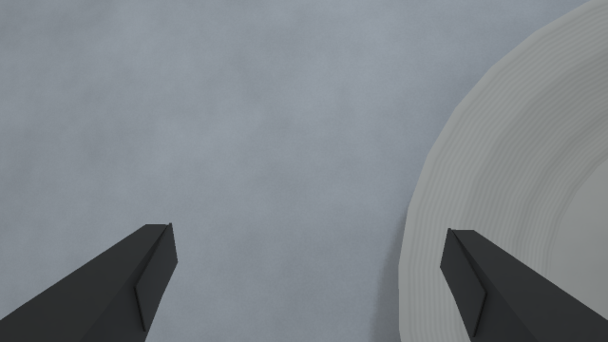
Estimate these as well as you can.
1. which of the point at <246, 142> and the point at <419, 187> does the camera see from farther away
the point at <246, 142>
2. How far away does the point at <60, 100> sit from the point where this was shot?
23.8 centimeters
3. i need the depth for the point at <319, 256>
17.8 centimeters
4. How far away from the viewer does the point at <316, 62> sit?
20.4 centimeters
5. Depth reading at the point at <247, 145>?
20.1 centimeters
